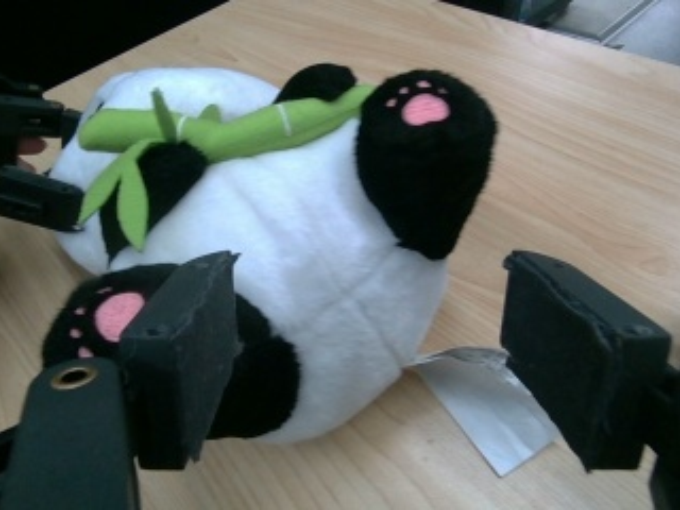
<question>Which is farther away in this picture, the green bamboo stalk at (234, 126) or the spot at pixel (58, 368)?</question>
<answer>the green bamboo stalk at (234, 126)</answer>
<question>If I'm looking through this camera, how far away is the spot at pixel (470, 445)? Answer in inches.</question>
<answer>7.8 inches</answer>
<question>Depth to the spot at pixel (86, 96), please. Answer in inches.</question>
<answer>17.1 inches</answer>
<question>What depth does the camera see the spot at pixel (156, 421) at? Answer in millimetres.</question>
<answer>68 millimetres</answer>
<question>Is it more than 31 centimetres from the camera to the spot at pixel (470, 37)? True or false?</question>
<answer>true</answer>
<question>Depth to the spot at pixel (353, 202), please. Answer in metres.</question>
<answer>0.166 metres</answer>
